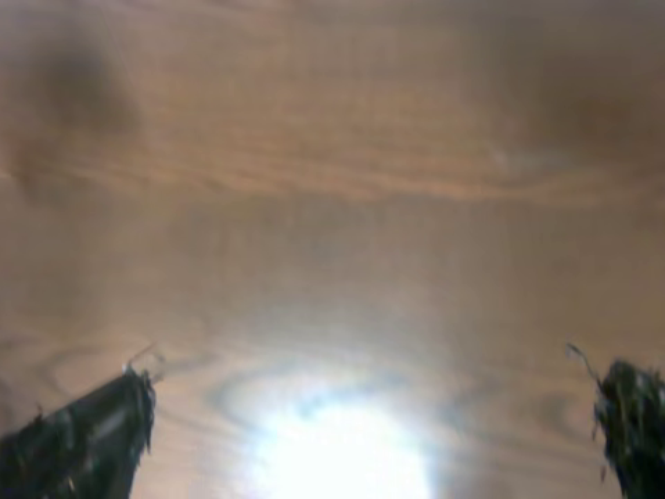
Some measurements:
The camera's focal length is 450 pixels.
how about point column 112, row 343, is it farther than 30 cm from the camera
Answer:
yes
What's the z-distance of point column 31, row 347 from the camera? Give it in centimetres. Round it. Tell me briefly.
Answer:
About 53 cm.
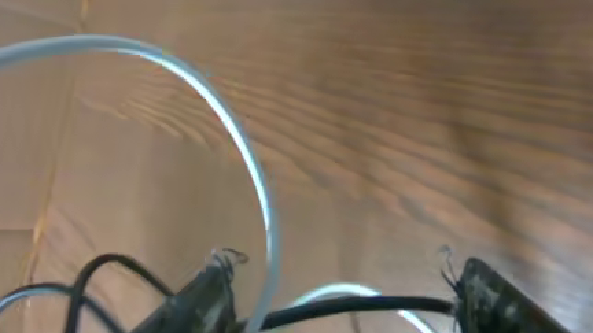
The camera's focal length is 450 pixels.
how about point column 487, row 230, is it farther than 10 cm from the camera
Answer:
yes
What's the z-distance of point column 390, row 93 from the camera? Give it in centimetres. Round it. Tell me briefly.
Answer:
About 30 cm.
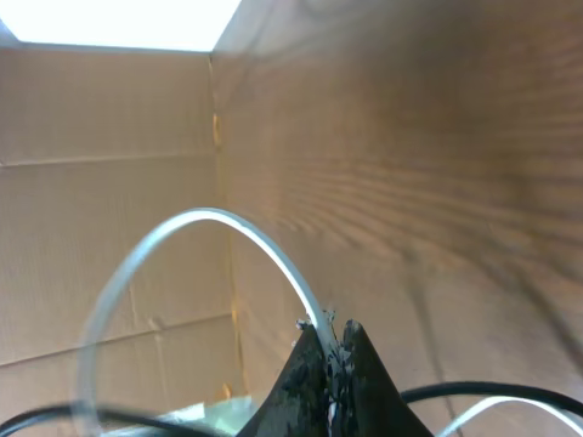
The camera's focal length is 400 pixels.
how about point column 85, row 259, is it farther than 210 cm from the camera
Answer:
no
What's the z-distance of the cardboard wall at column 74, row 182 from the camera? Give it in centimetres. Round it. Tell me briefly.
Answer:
About 82 cm.
